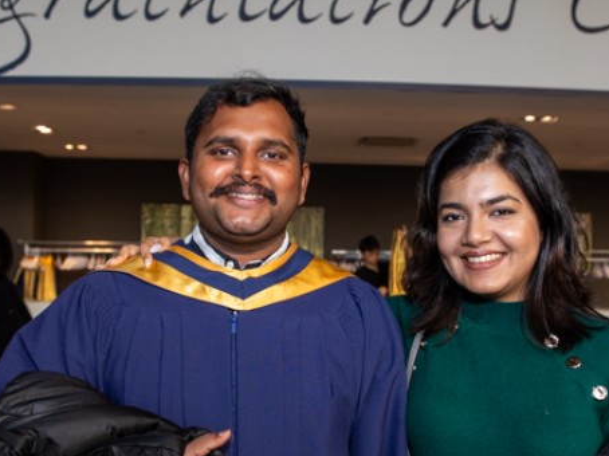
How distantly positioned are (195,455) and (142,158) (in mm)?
9402

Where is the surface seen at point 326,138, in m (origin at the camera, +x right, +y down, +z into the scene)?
(0.22, -0.89, 8.46)

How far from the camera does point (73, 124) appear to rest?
787cm

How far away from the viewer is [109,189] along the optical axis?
34.8 feet

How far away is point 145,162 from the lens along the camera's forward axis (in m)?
10.7

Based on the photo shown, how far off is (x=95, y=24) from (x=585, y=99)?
3.21m

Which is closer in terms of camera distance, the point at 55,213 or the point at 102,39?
the point at 102,39

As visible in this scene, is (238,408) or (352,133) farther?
(352,133)

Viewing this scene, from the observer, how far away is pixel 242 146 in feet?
5.61

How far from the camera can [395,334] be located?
1.72m

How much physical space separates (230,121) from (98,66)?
340 centimetres

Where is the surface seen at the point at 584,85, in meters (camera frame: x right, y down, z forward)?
(1.63, -0.83, 4.87)

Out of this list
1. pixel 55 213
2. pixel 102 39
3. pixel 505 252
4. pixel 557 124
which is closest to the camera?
pixel 505 252

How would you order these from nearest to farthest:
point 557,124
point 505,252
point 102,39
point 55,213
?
point 505,252
point 102,39
point 557,124
point 55,213

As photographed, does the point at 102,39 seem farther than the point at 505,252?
Yes

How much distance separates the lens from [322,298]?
5.69 feet

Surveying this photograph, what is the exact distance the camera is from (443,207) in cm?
169

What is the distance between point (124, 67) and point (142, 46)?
0.16 meters

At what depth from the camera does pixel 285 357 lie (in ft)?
5.43

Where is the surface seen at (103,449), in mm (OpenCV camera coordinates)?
(-322, 357, 1354)

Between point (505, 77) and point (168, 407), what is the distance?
3.71 meters

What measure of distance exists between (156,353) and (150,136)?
23.1 ft

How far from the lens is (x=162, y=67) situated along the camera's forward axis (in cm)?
488
